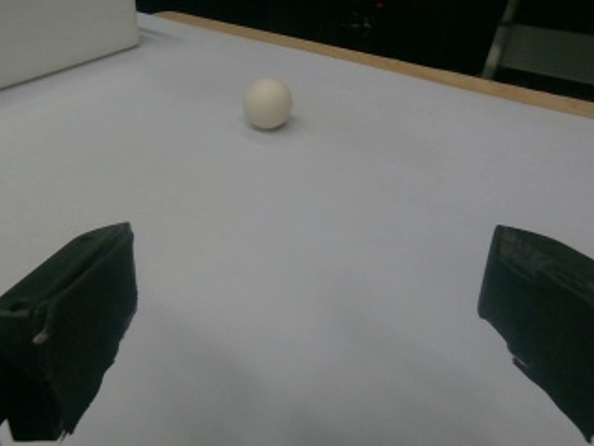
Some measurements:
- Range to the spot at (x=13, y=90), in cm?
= 37.5
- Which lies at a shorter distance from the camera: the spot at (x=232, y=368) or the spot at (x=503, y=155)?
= spot at (x=232, y=368)
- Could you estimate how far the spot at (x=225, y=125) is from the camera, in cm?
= 34.4
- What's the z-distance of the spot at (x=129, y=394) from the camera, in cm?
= 16.4
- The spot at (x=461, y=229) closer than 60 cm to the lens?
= yes
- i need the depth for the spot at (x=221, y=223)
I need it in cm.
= 24.9
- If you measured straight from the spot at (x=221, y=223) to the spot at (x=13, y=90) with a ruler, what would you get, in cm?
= 29.5
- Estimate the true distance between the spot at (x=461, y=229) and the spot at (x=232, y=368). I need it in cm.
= 16.4
